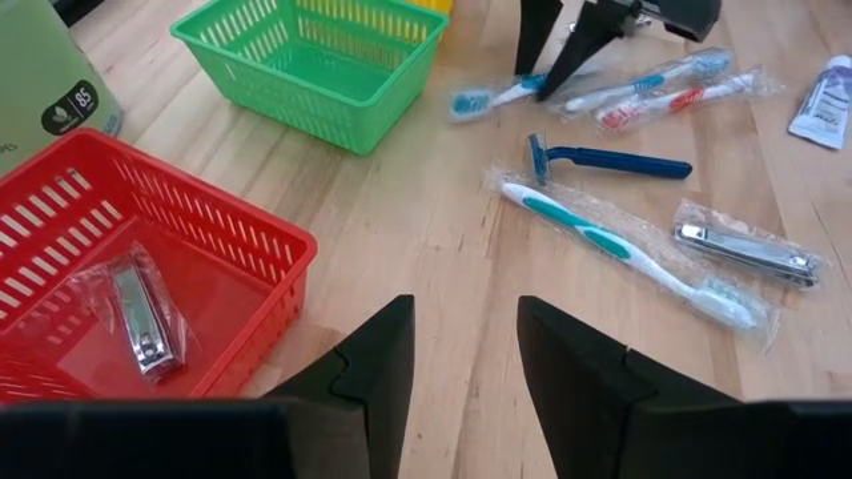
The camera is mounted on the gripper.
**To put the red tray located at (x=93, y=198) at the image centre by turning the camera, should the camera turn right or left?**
left

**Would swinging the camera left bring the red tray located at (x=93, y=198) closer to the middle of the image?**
yes

